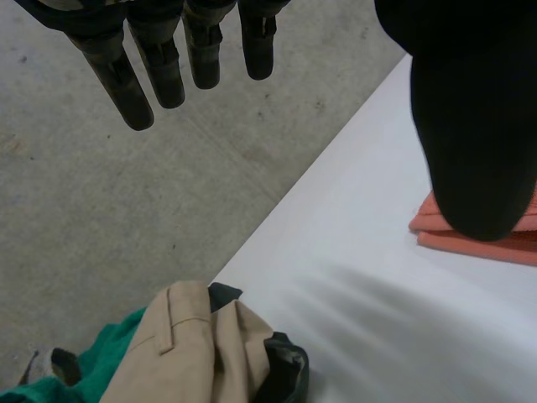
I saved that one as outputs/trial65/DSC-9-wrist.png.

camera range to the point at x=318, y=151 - 71.7 cm
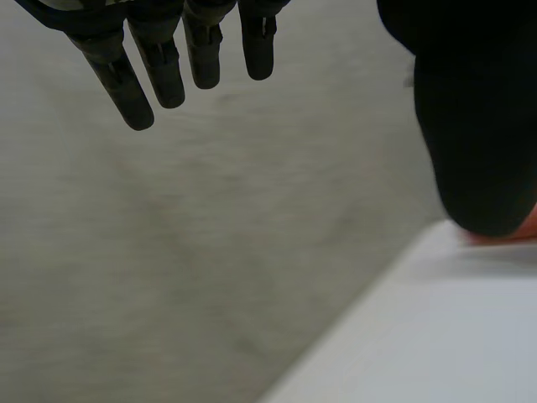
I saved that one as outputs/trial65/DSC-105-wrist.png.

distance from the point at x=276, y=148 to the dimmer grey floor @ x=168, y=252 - 34.9 cm
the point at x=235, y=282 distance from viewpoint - 66.9 cm
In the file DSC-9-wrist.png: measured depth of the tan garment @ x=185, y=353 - 22.7 cm
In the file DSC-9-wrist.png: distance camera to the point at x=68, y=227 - 56.3 cm
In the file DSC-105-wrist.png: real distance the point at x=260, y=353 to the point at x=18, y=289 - 43.5 cm
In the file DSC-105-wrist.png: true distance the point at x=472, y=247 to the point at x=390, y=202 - 27.1 cm
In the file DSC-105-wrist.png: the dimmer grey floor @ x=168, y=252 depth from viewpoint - 63.0 cm
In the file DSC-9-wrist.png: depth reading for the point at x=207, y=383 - 20.7 cm
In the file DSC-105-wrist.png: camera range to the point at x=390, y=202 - 89.9 cm
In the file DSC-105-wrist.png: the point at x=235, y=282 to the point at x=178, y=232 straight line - 15.1 cm
